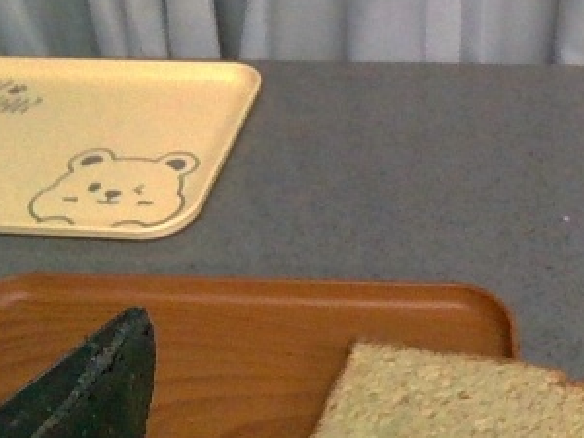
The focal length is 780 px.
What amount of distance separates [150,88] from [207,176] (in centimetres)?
16.2

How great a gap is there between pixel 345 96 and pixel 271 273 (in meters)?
0.224

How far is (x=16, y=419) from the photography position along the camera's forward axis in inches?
3.24

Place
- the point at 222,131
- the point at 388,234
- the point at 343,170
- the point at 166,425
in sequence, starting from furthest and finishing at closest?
the point at 222,131
the point at 343,170
the point at 388,234
the point at 166,425

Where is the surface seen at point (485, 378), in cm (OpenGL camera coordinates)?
(9.3, -7.6, -36.7)

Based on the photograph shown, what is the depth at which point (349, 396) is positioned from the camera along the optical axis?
38.2 cm

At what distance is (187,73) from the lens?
0.700 m

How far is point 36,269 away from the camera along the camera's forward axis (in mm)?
513

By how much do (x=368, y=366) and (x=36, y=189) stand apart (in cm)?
30.5

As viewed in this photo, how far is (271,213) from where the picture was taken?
1.751 feet

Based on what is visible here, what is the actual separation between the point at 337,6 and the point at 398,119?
0.136m

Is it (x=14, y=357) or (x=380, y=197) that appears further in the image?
(x=380, y=197)

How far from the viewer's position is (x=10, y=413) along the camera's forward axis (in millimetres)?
84

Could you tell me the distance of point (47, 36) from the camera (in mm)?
764

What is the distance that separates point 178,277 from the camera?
0.473m

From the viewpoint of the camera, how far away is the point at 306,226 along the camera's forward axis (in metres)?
0.518

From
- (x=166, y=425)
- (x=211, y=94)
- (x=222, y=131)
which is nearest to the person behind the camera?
(x=166, y=425)

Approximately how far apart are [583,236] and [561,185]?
0.189ft

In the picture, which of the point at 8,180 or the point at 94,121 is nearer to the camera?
the point at 8,180

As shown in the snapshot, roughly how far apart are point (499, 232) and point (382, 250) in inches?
3.06

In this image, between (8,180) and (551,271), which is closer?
(551,271)

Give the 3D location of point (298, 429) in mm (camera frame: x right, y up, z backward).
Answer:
(5, -103, -394)

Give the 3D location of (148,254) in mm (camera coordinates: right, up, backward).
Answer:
(-89, -21, -514)
